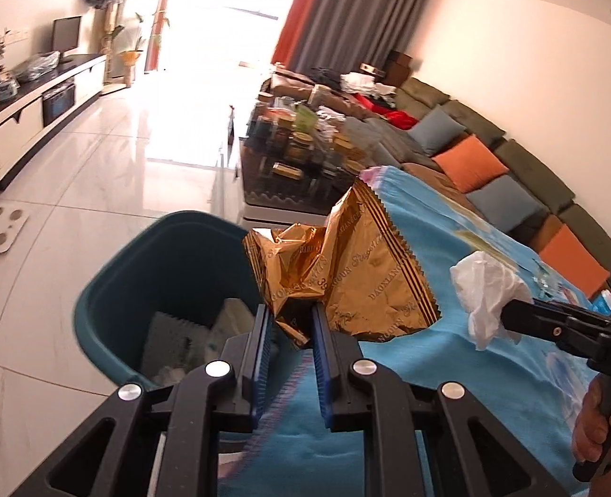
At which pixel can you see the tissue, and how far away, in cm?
(482, 292), 15.4 cm

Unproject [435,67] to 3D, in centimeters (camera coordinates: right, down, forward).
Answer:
(149.9, -200.5, 256.8)

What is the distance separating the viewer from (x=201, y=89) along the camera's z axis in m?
2.63

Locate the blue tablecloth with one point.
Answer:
[428,363]

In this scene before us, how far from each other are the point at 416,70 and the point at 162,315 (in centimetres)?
372.4

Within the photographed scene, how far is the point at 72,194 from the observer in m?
1.03

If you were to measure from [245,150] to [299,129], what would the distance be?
0.25m

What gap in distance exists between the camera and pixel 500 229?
142.6cm

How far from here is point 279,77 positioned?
2170 millimetres

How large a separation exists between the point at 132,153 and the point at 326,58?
2746mm

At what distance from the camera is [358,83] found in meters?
2.59

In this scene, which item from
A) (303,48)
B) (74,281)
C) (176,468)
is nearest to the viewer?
(176,468)

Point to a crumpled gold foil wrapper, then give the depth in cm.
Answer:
[342,284], 12.7 cm

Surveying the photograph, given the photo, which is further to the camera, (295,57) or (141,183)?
(295,57)

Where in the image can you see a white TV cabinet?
[16, 122]

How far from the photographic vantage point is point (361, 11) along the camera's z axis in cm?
262.8

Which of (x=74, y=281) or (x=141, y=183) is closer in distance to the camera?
(x=74, y=281)

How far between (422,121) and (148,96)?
8.057 feet

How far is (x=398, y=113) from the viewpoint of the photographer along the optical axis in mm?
2359

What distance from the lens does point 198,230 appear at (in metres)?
0.29

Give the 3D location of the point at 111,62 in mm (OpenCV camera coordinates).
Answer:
(-1914, -1848, 1966)

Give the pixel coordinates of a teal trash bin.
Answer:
(172, 284)
